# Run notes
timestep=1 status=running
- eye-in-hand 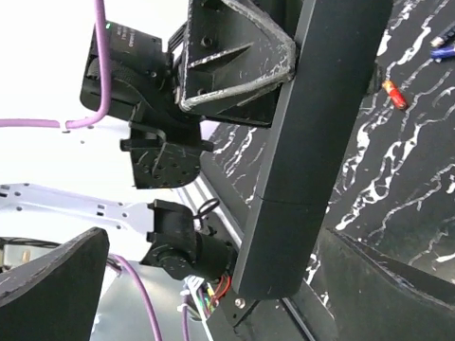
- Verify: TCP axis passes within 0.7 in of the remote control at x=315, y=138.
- no
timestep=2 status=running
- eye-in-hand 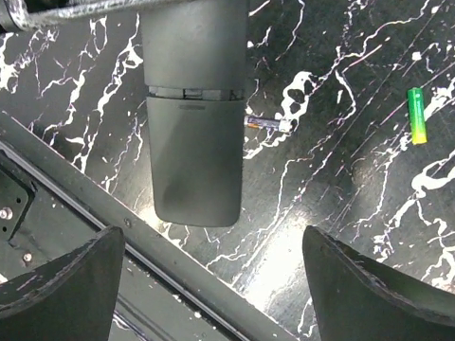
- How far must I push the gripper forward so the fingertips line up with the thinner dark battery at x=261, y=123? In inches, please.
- 6.8 in
